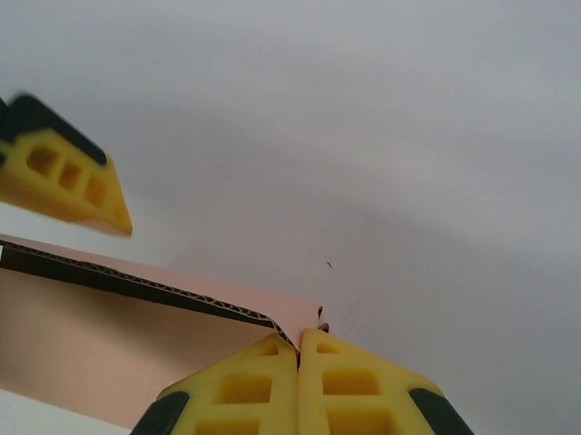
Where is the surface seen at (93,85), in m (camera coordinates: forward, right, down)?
(0.339, -0.192, -0.127)

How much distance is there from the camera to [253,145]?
0.275 metres

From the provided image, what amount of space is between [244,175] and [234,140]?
0.115ft

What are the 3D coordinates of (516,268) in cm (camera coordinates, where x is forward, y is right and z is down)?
(20.6, 13.1, 3.0)

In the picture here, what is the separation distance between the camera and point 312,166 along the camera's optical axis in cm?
25.9

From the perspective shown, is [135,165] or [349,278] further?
[135,165]

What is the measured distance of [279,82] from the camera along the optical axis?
0.302 m

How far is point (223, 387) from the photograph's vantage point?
0.225 feet

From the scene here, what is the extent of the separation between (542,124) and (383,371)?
0.253 metres

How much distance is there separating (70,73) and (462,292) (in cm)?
40.0

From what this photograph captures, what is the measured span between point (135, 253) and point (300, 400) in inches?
8.63

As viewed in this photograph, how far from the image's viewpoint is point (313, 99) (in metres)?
0.287

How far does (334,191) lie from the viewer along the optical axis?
247mm

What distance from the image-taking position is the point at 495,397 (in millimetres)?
180

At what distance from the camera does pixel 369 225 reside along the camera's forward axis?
23.2 cm

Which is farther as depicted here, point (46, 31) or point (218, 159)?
point (46, 31)

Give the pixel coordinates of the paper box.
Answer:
[109,349]

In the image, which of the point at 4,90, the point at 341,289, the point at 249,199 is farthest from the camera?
the point at 4,90
